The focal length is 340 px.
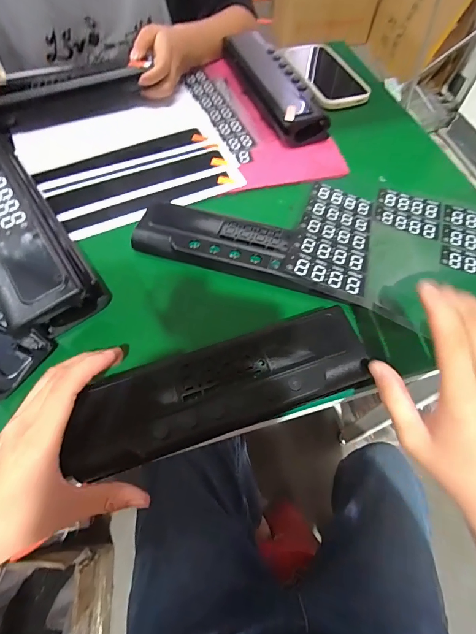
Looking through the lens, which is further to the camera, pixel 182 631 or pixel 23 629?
pixel 23 629

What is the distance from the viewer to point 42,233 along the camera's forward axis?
0.30 metres

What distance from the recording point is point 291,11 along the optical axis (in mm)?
1947

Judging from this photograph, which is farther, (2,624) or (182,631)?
(2,624)

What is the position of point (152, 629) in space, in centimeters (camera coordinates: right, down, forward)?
(-9.2, 33.5, 36.8)

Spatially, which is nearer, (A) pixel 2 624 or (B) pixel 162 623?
(B) pixel 162 623

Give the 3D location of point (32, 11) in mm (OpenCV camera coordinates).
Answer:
(-306, -455, 511)

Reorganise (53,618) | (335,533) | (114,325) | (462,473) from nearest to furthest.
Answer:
(462,473)
(114,325)
(335,533)
(53,618)

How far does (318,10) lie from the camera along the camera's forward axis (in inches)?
72.31

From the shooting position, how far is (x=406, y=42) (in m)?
1.84

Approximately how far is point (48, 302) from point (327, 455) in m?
0.98

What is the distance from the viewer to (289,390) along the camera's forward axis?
0.895 feet

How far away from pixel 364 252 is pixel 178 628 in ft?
1.45

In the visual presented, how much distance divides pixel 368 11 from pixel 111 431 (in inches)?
102.18

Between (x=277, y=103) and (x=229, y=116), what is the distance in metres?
0.08

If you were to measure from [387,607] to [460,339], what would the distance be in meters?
0.39

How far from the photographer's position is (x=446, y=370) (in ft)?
0.71

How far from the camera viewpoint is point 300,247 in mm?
340

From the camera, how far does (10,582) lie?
747mm

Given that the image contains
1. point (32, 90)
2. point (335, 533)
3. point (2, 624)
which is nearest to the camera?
point (32, 90)

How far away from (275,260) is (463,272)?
8.26 inches

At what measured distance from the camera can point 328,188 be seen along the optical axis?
0.41 meters

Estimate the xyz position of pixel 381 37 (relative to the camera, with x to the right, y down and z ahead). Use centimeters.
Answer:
(86.7, -169.2, 208.2)
